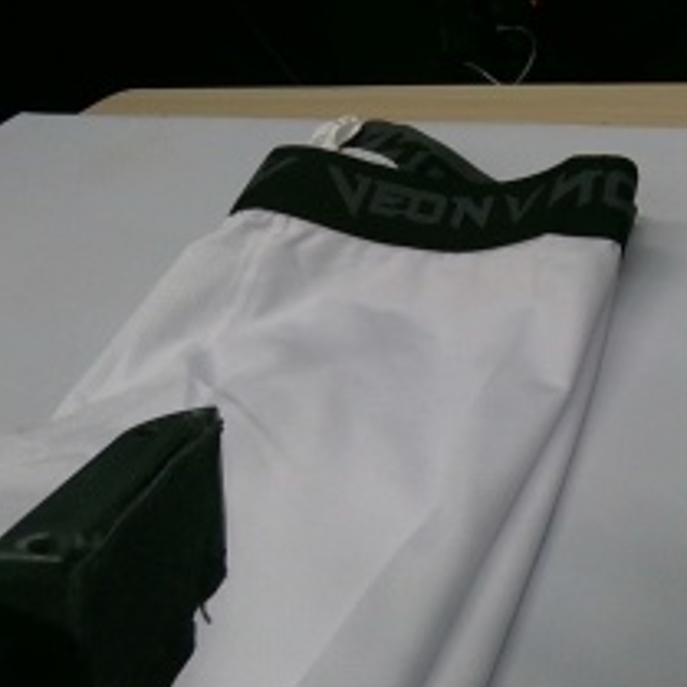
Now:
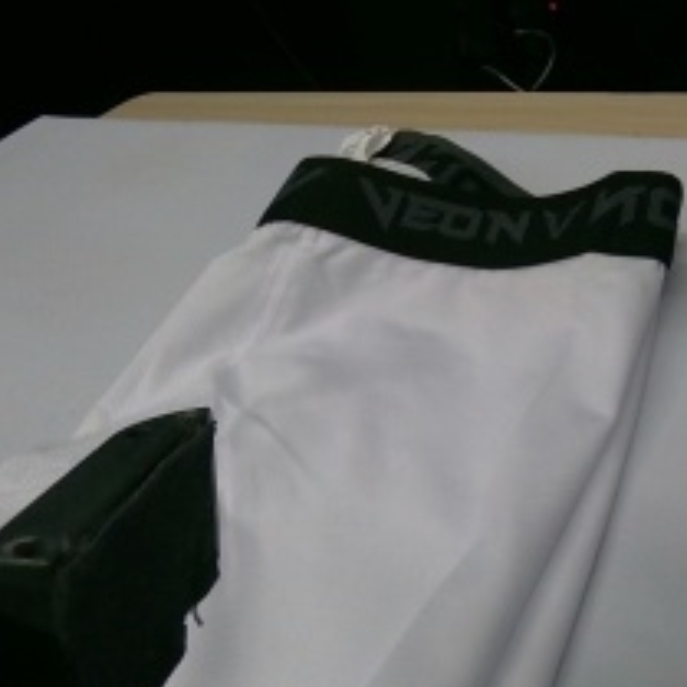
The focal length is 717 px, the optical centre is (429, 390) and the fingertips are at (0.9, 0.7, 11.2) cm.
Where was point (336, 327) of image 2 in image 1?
[307, 310]
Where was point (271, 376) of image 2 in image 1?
[243, 358]
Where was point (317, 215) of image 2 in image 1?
[287, 202]
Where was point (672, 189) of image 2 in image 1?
[627, 171]
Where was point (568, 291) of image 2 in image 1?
[527, 271]
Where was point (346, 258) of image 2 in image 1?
[316, 243]
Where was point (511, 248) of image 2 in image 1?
[474, 231]
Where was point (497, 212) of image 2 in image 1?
[461, 197]
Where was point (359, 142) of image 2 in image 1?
[329, 132]
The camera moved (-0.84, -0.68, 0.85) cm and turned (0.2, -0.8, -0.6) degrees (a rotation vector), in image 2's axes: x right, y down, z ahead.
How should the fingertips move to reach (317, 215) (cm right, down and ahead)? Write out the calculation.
In image 1: (287, 202)
Lens distortion: small
Corrected for the turn = (287, 202) rotated by (-0.2, 0.8, 0.6) degrees = (299, 204)
Shift in x = 299 - 317 = -18 px
Pixels from centre = 299 - 429 = -130 px
Depth = (focal length · move right - pixels from centre · move ahead) / shift = (717 · (-0.84) - (-130) · 0.85) / (-18) = (-602.28 - (-110.5)) / (-18) = -491.78 / (-18) = 27.3 cm
Right of the camera = (x - centre x) · depth / focal length = (317 - 429) · 27.3 / 717 = -4.3 cm
Down from the camera = (y - centre y) · depth / focal length = (215 - 390) · 27.3 / 717 = -6.7 cm
From the fingertips = (right, down, depth) - fingertips = (-4.3, -6.7, 27.3) - (0.9, 0.7, 11.2) = (-5.2, -7.4, 16.1) cm
Between the fingers? no
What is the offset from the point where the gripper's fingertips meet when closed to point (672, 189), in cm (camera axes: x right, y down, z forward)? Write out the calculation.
In image 1: (627, 171)
Lens distortion: small
Corrected for the turn = (627, 171) rotated by (-0.2, 0.8, 0.6) degrees = (640, 175)
Shift in x = 640 - 672 = -32 px
Pixels from centre = 640 - 429 = 211 px
Depth = (focal length · move right - pixels from centre · move ahead) / shift = (717 · (-0.84) - 211 · 0.85) / (-32) = (-602.28 - 179.35) / (-32) = -781.63 / (-32) = 24.4 cm
Right of the camera = (x - centre x) · depth / focal length = (672 - 429) · 24.4 / 717 = 8.3 cm
Down from the camera = (y - centre y) · depth / focal length = (189 - 390) · 24.4 / 717 = -6.8 cm
From the fingertips = (right, down, depth) - fingertips = (8.3, -6.8, 24.4) - (0.9, 0.7, 11.2) = (7.4, -7.5, 13.2) cm
Between the fingers? no
